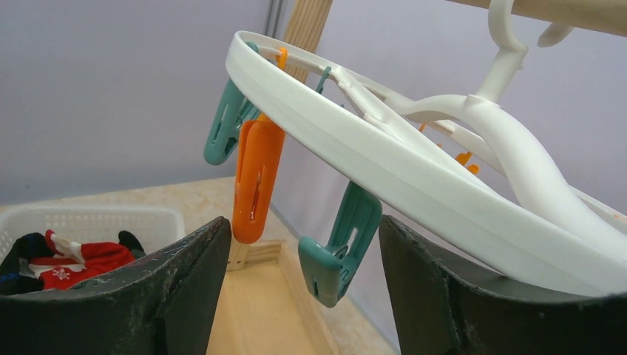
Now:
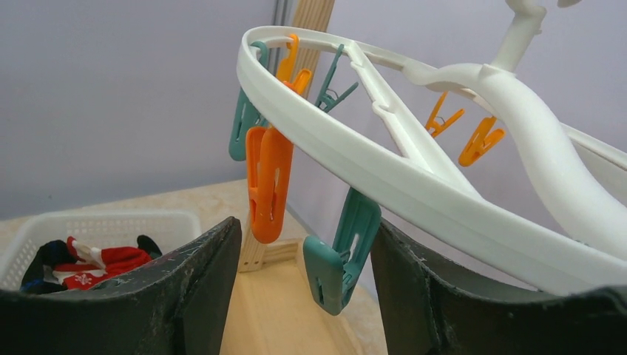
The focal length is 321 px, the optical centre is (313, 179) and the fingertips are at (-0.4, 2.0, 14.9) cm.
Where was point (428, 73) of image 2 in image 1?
[411, 103]
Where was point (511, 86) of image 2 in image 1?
[496, 113]
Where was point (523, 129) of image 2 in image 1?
[510, 151]
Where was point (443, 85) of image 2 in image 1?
[425, 115]
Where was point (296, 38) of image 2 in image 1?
[285, 53]
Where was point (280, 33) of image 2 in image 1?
[271, 45]
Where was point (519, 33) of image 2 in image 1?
[503, 66]
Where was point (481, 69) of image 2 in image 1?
[466, 98]
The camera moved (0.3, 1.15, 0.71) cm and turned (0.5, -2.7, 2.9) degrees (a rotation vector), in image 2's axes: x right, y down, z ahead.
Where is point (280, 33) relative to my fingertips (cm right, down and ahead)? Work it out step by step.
In image 1: (271, 45)
Lens distortion: small
Corrected for the turn = (271, 45) rotated by (-0.5, 2.7, -2.9) degrees = (280, 51)
Disparity in y = 51 - 33 = 18 px
Pixels from centre = 51 - 179 = -128 px
Depth = (focal length × move down - pixels from centre × move ahead) / disparity = (321 × 1.15 - (-128) × 0.71) / 18 = (369.15 - (-90.88)) / 18 = 460.03 / 18 = 25.6 cm
Right of the camera = (x - centre x) × depth / focal length = (280 - 313) × 25.6 / 321 = -2.6 cm
Down from the camera = (y - centre y) × depth / focal length = (33 - 179) × 25.6 / 321 = -11.6 cm
From the fingertips = (right, down, depth) - fingertips = (-2.6, -11.6, 25.6) - (-0.4, 2.0, 14.9) = (-2.2, -13.6, 10.7) cm
Between the fingers? no
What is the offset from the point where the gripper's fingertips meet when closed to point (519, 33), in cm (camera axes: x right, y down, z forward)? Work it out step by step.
In image 1: (503, 66)
Lens distortion: small
Corrected for the turn = (503, 66) rotated by (-0.5, 2.7, -2.9) degrees = (517, 56)
Disparity in y = 56 - 33 = 23 px
Pixels from centre = 56 - 179 = -123 px
Depth = (focal length × move down - pixels from centre × move ahead) / disparity = (321 × 1.15 - (-123) × 0.71) / 23 = (369.15 - (-87.33)) / 23 = 456.48 / 23 = 19.8 cm
Right of the camera ≈ 12.9 cm
Down from the camera ≈ -9.1 cm
From the fingertips = (right, down, depth) - fingertips = (12.9, -9.1, 19.8) - (-0.4, 2.0, 14.9) = (13.3, -11.1, 4.9) cm
Between the fingers? no
